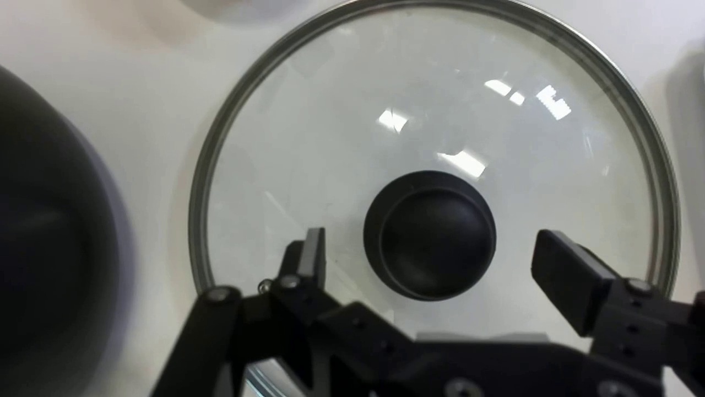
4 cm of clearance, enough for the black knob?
No

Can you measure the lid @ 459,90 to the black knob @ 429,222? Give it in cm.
9 cm

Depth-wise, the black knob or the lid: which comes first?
The black knob

